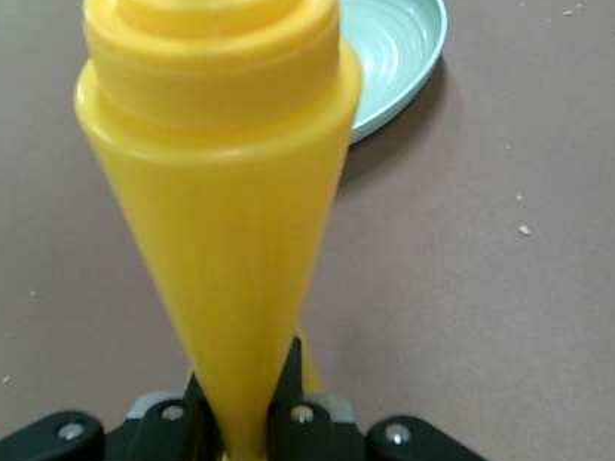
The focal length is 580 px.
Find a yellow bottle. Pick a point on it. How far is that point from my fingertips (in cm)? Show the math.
Where the fingertips would meet: at (255, 372), depth ≈ 16.4 cm
Yellow bottle: at (219, 89), depth ≈ 6.8 cm
Ahead = object depth - fingertip depth = 6.8 - 16.4 = -9.6 cm
Right of the fingertips ≈ 0.2 cm
Down from the fingertips ≈ -6.8 cm
Straight-line distance = sqrt(ahead^2 + right^2 + down^2) = sqrt((-9.6)^2 + 0.2^2 + (-6.8)^2) = 11.8 cm
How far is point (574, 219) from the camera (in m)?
0.245
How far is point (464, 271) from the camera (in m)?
0.242
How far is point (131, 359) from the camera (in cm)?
25.2
